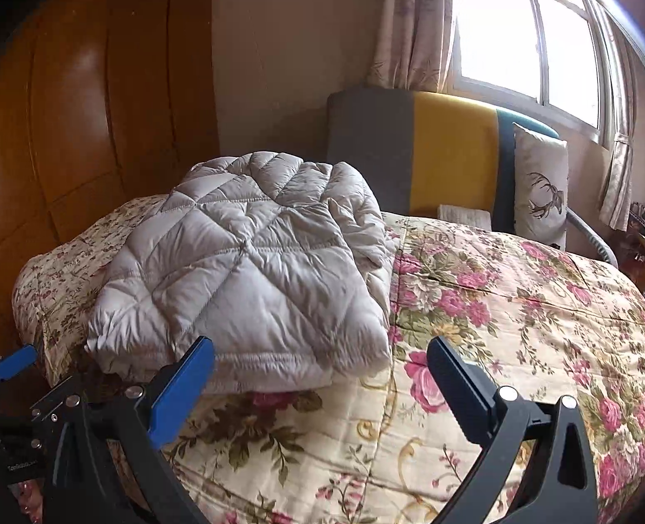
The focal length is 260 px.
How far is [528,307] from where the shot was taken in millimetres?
274

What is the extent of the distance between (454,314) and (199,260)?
281mm

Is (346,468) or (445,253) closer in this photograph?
(346,468)

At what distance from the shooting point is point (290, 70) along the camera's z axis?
112.7 cm

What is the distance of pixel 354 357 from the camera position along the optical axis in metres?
0.158

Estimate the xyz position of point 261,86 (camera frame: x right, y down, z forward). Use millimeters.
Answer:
(-350, -1032, 1218)

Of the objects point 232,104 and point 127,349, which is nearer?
point 127,349

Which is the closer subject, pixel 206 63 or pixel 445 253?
pixel 445 253

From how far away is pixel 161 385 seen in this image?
0.066 meters

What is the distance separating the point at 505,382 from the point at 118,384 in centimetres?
39.7

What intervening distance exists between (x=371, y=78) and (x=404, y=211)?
2.246 ft

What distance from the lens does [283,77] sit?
116.0 centimetres

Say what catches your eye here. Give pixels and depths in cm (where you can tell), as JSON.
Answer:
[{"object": "deer cushion", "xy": [541, 189]}, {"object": "floral bedspread", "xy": [507, 306], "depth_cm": 28.1}, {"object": "pale grey quilted puffer jacket", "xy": [253, 277], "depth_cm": 17.5}, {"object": "window", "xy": [528, 51]}, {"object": "wooden wardrobe", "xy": [70, 122]}]

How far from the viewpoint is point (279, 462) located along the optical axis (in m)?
0.139

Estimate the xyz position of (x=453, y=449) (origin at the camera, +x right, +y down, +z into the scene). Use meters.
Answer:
(0.103, 0.146, 0.141)

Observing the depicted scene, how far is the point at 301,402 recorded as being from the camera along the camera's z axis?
0.617 feet

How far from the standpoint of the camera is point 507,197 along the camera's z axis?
0.859m

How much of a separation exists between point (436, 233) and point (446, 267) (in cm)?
10.5
